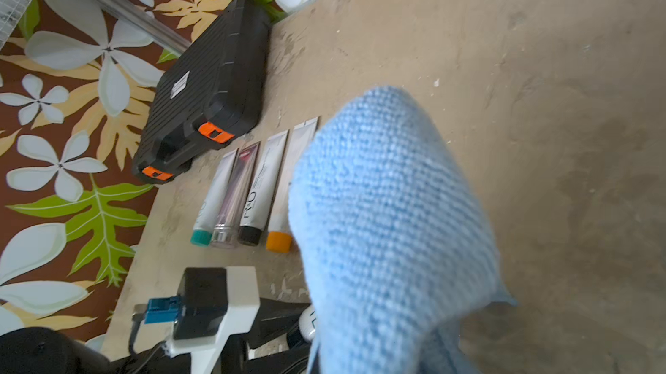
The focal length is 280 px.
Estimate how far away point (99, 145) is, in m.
0.659
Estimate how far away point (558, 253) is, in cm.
19.0
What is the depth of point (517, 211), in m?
0.212
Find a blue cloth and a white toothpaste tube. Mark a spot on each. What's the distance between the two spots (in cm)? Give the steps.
Blue cloth: at (392, 231), depth ≈ 5.6 cm
White toothpaste tube: at (206, 219), depth ≈ 45.3 cm
Gap across the image ≈ 24.4 cm
Depth gap = 45.3 − 5.6 = 39.7 cm
Total distance = √(gap across the image² + depth gap²) = √(24.4² + 39.7²) = 46.6 cm
